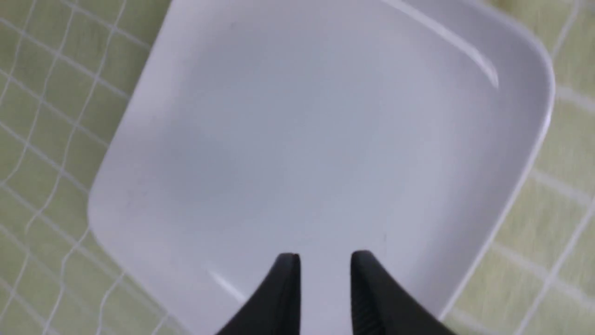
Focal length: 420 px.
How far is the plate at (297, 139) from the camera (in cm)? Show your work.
Real span ≈ 28.2 cm
Edge pixels: (100, 167), (527, 167)
Span in the image = 527 - 100 = 427 px
Distance from the camera = focal length · real span / span in the image = 420 · 28.2 / 427 = 27.7 cm
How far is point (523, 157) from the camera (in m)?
0.228
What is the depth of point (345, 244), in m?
0.260
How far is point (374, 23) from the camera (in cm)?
25.1
